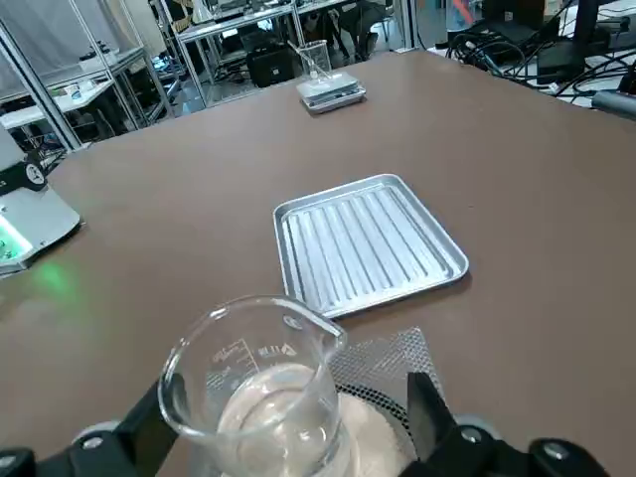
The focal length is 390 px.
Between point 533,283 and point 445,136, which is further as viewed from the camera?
point 445,136

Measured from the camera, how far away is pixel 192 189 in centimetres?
75.9

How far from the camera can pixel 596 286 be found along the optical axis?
36.0cm

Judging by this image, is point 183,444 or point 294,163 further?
point 294,163

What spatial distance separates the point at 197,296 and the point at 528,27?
1043 millimetres

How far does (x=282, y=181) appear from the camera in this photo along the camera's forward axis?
69.3 centimetres

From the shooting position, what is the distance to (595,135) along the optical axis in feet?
1.89

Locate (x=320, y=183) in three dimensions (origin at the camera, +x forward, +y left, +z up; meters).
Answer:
(0.652, -0.002, 0.096)

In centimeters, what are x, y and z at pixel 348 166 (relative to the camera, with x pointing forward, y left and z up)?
(68.1, -5.1, 13.0)

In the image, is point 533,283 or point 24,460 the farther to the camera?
point 533,283

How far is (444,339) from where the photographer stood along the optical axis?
35.2cm

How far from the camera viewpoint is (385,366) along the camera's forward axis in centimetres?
22.4

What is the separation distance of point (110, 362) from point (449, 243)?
0.40 meters

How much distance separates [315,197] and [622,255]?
382 mm

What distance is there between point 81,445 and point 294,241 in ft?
1.41

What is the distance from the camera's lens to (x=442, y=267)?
1.354 ft

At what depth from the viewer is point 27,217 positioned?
64.7 cm
